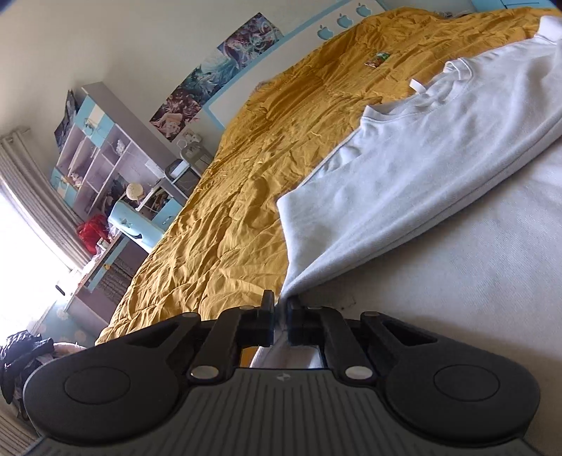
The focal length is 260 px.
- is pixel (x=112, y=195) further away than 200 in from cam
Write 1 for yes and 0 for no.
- 0
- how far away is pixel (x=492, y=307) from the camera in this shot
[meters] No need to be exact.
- Roughly 0.07 m from the viewpoint.
